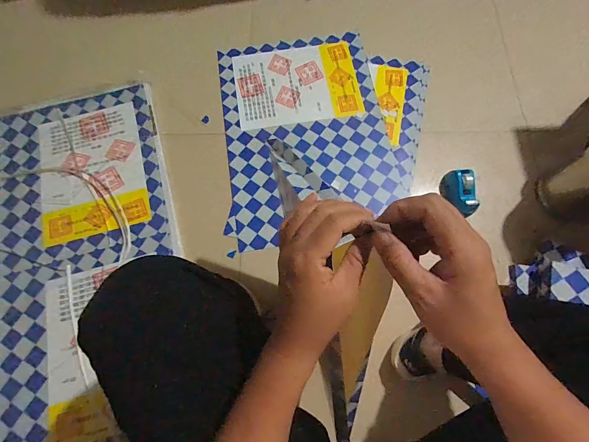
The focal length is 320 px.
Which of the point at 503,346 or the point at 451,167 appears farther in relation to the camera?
the point at 451,167

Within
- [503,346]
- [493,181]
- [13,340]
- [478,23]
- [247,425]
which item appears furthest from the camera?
[478,23]

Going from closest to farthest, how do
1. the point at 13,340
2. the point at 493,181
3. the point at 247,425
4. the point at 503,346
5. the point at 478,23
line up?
the point at 503,346, the point at 247,425, the point at 13,340, the point at 493,181, the point at 478,23

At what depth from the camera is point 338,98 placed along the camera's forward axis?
3.086 ft

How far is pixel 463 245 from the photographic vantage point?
23.2 cm

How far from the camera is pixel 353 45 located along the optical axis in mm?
1009

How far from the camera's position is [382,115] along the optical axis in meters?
0.926

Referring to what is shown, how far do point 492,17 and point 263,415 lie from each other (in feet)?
4.256

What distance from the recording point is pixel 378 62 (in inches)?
38.15

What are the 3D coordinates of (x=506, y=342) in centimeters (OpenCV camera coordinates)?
(15.7, 9.0, 23.4)

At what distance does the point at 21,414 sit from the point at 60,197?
503 mm

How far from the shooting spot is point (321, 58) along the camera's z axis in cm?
98.3

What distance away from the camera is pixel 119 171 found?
84.6 cm

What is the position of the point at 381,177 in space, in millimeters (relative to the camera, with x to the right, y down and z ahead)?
(237, -117, 864)

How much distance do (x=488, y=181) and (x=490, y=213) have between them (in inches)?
3.88

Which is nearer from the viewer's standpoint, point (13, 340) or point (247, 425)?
point (247, 425)

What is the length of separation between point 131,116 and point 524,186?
111.0cm

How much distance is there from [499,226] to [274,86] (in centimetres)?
73.3

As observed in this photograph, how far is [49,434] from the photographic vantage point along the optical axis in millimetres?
671

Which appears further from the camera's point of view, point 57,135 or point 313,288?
point 57,135

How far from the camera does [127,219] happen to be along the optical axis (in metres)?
0.801

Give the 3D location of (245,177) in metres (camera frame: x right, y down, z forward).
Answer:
(-0.133, -0.117, 0.859)

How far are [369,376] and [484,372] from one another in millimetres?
534
